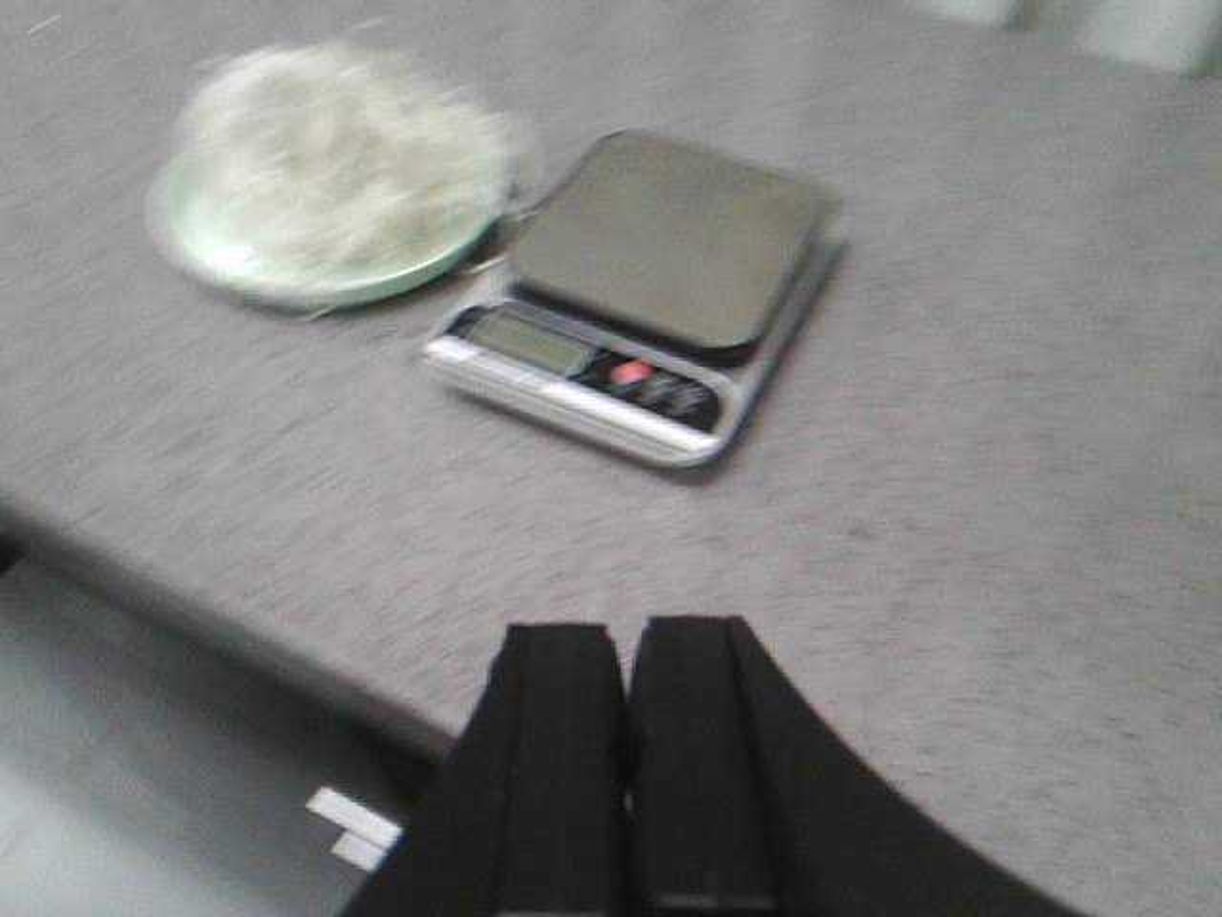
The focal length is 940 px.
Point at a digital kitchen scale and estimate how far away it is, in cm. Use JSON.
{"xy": [638, 314], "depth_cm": 43.4}
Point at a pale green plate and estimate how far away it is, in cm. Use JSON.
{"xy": [188, 230], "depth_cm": 49.5}
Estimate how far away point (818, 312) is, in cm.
49.3
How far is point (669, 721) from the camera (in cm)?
9.1
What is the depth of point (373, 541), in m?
0.388
